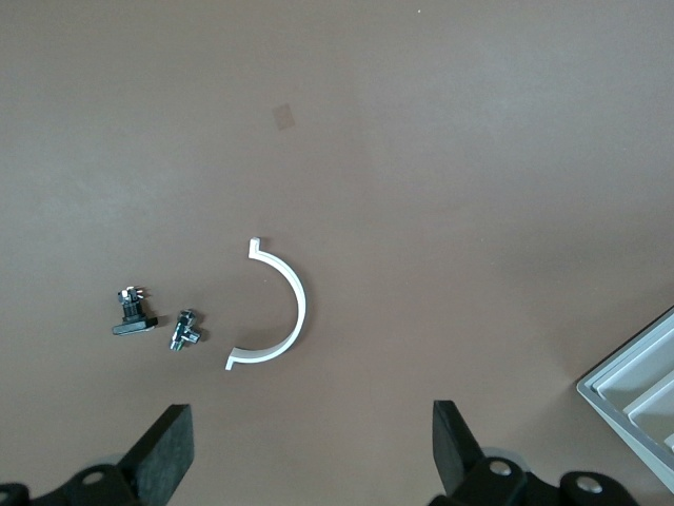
Along the camera's viewing axis, the white curved bracket is five hundred seventy-four millimetres out.
Centering the tool tip on the white curved bracket calls for a sideways translation of one hundred thirty-two millimetres left.
